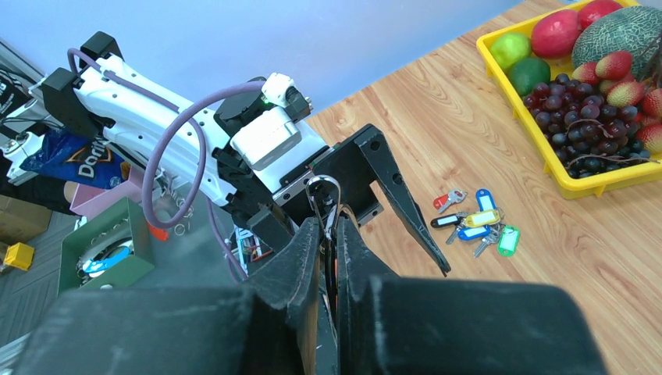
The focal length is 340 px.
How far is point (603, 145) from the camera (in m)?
0.436
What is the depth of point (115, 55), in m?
0.397
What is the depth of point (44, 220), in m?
2.435
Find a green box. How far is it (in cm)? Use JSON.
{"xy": [134, 266], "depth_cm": 67.1}
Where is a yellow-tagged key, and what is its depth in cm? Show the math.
Location: (485, 218)
Endpoints: (465, 222), (498, 215)
Size in pixels = √((498 - 465)² + (222 - 215)²) = 34 px
Real size ≈ 4.8 cm
Distance from the camera = focal length × real size / size in pixels = 340 × 4.8 / 34 = 48.0 cm
